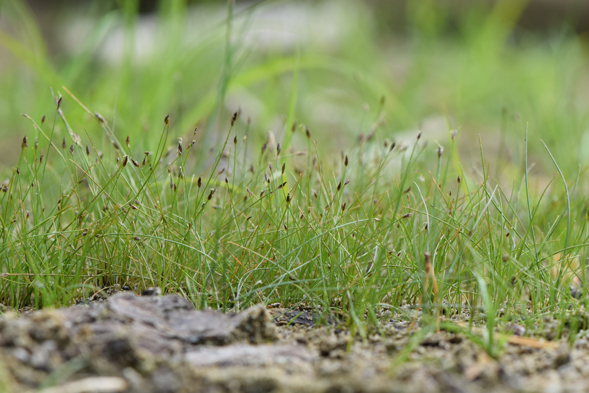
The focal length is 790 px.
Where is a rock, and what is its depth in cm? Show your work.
Position in the image: (248, 356)
Edge pixels: (185, 357), (311, 354)
Size in pixels = sqrt((311 - 185)^2 + (357 - 354)^2) = 126 px
True size: about 3.4 cm
Depth = focal length * true size / size in pixels = 790 * 3.4 / 126 = 21.3 cm
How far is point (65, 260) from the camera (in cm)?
26.0
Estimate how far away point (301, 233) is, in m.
0.274
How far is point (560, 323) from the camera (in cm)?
23.9
